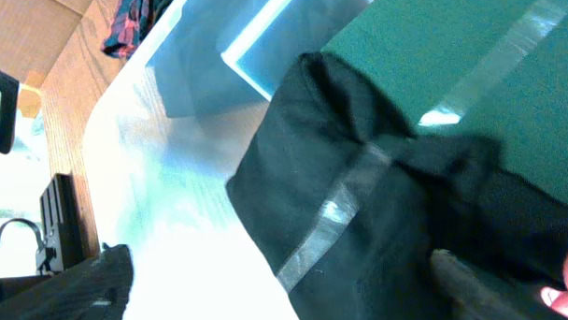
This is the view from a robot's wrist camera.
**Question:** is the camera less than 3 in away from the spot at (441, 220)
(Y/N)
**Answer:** N

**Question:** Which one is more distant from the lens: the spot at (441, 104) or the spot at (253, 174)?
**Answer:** spot at (253, 174)

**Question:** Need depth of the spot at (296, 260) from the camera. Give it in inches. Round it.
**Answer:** 7

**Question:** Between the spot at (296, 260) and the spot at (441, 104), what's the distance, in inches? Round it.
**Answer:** 4

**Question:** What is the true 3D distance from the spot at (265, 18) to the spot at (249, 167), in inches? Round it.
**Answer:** 4

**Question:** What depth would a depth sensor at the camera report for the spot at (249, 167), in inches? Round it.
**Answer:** 8

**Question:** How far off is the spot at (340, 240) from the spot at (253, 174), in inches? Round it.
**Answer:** 3

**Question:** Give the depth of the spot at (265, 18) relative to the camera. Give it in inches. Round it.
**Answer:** 7

